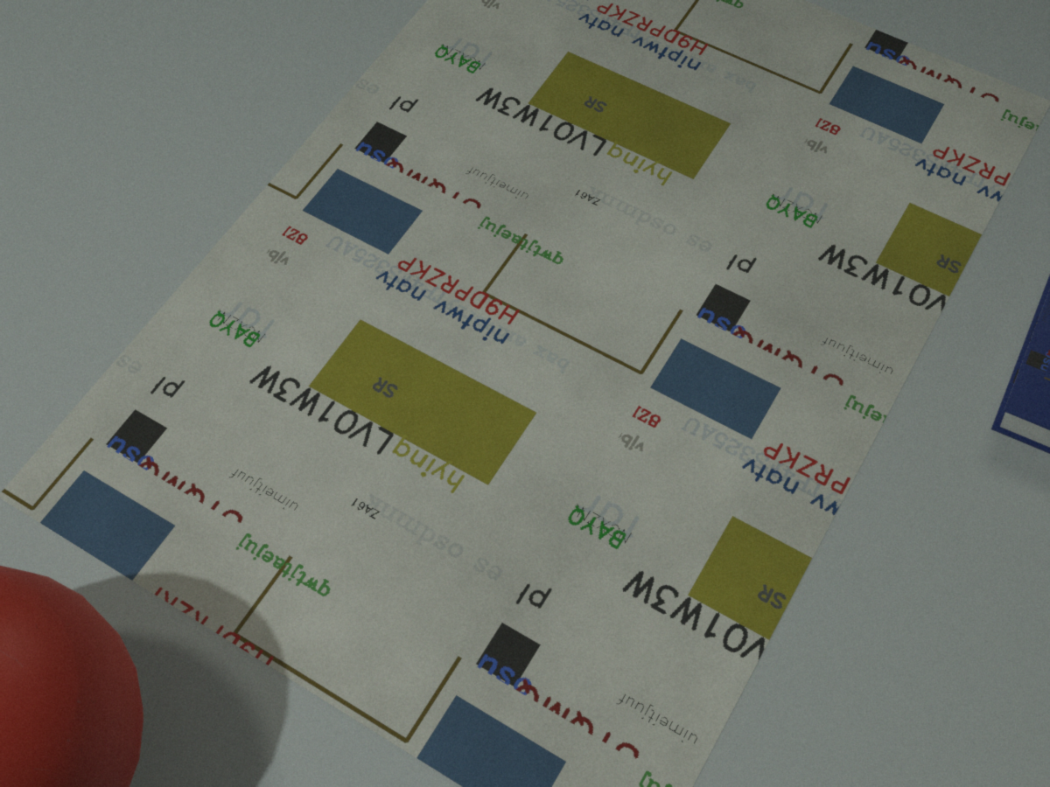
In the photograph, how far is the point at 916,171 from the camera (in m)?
0.421

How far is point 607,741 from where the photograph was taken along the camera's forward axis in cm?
33.3

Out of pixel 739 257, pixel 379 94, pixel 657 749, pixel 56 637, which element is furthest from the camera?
pixel 379 94

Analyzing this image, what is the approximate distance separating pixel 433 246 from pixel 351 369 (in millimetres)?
51

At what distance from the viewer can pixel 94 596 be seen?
1.157 feet

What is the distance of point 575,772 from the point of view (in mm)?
329

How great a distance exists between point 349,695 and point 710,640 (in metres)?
0.098

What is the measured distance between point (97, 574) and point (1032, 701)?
0.257 m

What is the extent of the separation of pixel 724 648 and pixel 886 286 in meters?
0.131

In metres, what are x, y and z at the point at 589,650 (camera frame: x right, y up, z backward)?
(0.017, -0.070, -0.344)

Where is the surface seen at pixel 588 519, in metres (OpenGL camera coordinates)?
(0.018, -0.036, -0.362)

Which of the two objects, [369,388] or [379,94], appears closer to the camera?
[369,388]

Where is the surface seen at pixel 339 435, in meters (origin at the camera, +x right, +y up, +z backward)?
(-0.055, -0.013, -0.376)

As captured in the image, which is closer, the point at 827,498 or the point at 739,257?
the point at 827,498

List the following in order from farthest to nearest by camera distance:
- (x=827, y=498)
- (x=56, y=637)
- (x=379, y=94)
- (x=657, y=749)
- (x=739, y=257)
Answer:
(x=379, y=94)
(x=739, y=257)
(x=827, y=498)
(x=657, y=749)
(x=56, y=637)

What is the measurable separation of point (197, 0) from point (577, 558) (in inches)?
9.98

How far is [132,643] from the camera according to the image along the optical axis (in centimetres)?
34.6

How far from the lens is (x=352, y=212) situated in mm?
414

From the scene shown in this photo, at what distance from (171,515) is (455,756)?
108mm

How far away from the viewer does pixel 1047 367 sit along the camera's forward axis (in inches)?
14.60

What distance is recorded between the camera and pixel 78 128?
1.418 feet

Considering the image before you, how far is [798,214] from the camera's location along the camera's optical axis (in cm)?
41.3
